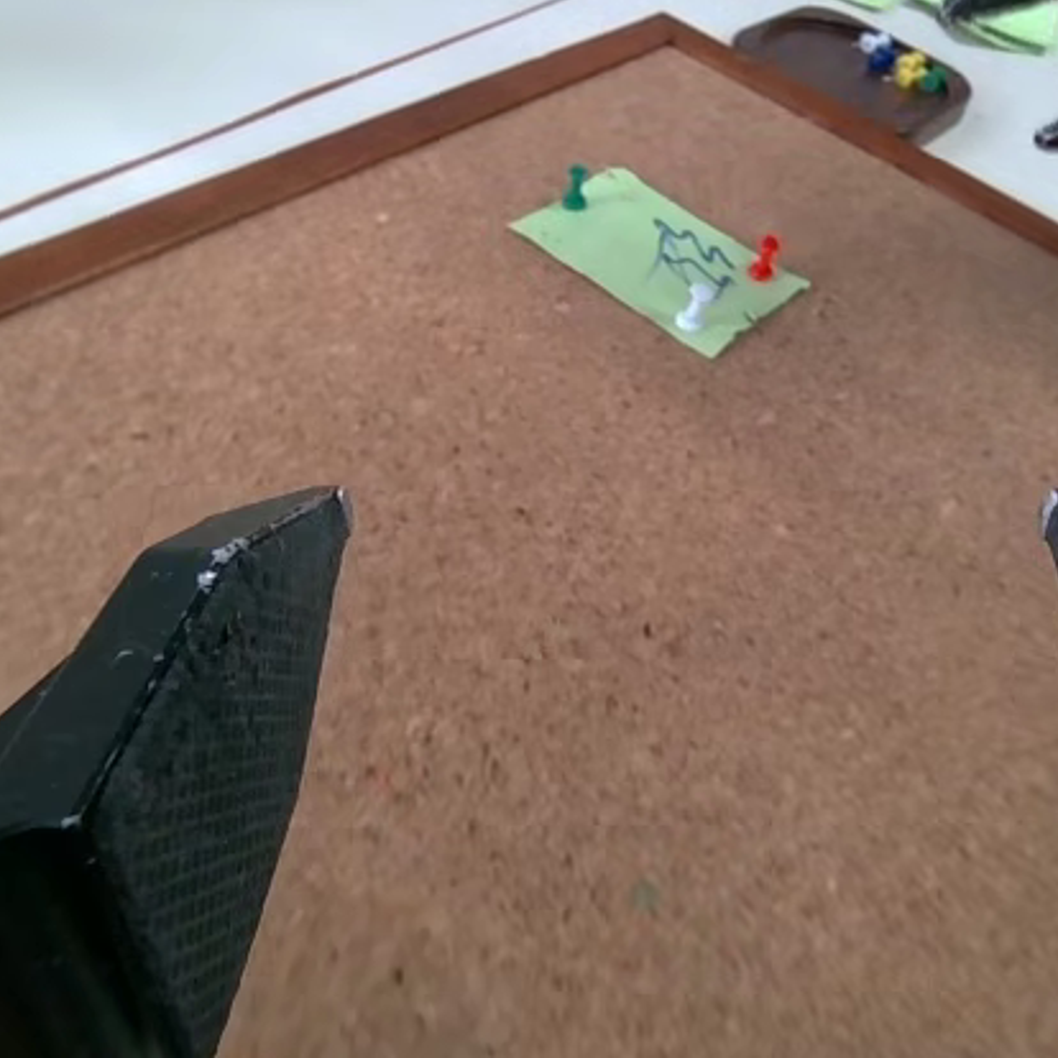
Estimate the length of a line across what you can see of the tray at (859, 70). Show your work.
Physical size ≈ 9.2 cm
Edge pixels: (763, 22), (957, 119)
Size in pixels = √((957 - 763)² + (119 - 22)²) = 217 px
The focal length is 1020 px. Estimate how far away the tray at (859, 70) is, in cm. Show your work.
Distance from the camera = focal length × physical size / size in pixels = 1020 × 9.2 / 217 = 43.2 cm
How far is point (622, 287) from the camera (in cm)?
28.2
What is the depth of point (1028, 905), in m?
0.182
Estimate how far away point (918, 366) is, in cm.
28.5
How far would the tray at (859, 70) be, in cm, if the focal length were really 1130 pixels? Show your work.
Distance from the camera = focal length × physical size / size in pixels = 1130 × 9.2 / 217 = 47.9 cm
